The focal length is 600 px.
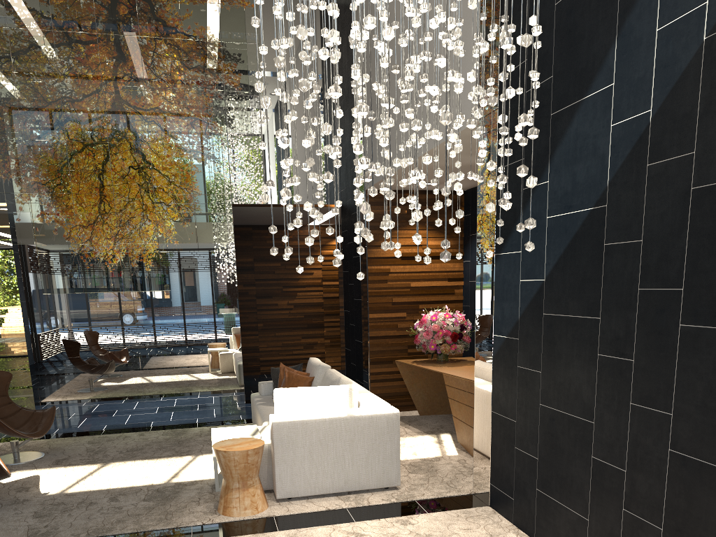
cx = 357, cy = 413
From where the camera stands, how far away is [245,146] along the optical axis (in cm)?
818

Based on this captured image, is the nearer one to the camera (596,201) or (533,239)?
(596,201)

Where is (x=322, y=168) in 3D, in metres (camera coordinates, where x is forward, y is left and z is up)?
(8.47, 0.50, 3.44)

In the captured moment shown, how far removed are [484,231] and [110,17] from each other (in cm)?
536

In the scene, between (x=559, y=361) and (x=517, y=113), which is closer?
(x=559, y=361)

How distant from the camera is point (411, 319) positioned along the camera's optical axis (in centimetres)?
779

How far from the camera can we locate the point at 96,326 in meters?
8.17

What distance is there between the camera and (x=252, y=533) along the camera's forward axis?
421 cm

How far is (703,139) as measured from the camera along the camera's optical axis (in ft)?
7.90

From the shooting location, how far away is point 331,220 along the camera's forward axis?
424 inches

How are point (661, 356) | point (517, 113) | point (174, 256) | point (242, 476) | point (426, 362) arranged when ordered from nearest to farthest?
point (661, 356) < point (517, 113) < point (242, 476) < point (426, 362) < point (174, 256)

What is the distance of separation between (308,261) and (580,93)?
1.67m

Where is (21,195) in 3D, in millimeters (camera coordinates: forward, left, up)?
(6856, 3828, 2478)

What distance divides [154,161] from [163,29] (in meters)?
1.44

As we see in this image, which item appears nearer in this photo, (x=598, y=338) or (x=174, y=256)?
(x=598, y=338)

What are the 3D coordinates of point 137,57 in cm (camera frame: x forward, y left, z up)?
(686, 251, 405)

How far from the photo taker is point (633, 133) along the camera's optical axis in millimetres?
2789

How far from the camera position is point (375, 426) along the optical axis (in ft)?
15.8

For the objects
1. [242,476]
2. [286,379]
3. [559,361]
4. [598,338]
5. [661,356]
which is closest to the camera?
[661,356]

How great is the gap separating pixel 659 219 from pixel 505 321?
1500 millimetres

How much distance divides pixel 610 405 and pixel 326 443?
2.28m

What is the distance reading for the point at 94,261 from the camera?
717cm

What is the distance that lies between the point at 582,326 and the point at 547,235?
2.11ft
